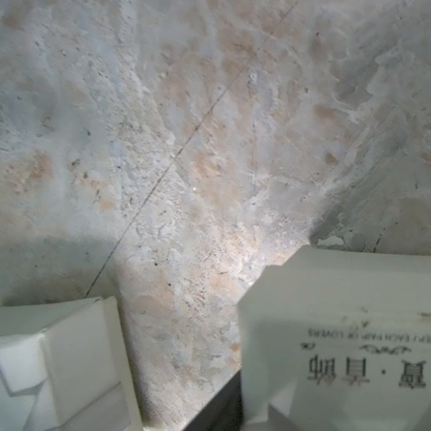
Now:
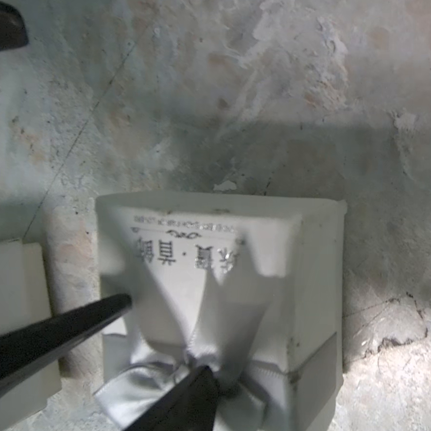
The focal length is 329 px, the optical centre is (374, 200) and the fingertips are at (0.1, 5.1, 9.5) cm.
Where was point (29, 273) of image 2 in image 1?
[110, 331]
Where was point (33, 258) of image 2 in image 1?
[111, 314]
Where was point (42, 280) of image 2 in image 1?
[119, 334]
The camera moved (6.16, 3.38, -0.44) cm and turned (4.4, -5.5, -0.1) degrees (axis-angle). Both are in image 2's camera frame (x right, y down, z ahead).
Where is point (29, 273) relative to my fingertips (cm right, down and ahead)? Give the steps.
In image 1: (110, 331)
Lens distortion: small
With the camera's turn undone = (110, 331) rotated by (-4.4, 5.5, 0.1) degrees = (151, 351)
Parallax in x = 151 - 29 = 122 px
Pixels from centre = 151 - 374 = -223 px
Depth = (focal length * move right - pixels from centre * move ahead) / parallax = (329 * 6.16 - (-223) * (-0.44)) / 122 = (2026.64 - 98.12) / 122 = 1928.52 / 122 = 15.8 cm
Right of the camera ~ -16.7 cm
Down from the camera ~ 3.3 cm
From the fingertips = (right, down, depth) - fingertips = (-16.7, 3.3, 15.8) - (0.1, 5.1, 9.5) = (-16.8, -1.8, 6.3) cm
Between the fingers? no
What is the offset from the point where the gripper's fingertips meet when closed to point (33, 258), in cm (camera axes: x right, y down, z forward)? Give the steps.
In image 1: (111, 314)
Lens distortion: small
With the camera's turn undone = (111, 314) rotated by (-4.4, 5.5, 0.1) degrees = (152, 334)
Parallax in x = 152 - 33 = 119 px
Pixels from centre = 152 - 374 = -222 px
Depth = (focal length * move right - pixels from centre * move ahead) / parallax = (329 * 6.16 - (-222) * (-0.44)) / 119 = (2026.64 - 97.68) / 119 = 1928.96 / 119 = 16.2 cm
Right of the camera ~ -16.9 cm
Down from the camera ~ 2.7 cm
From the fingertips = (right, down, depth) - fingertips = (-16.9, 2.7, 16.2) - (0.1, 5.1, 9.5) = (-17.0, -2.4, 6.7) cm
Between the fingers? no
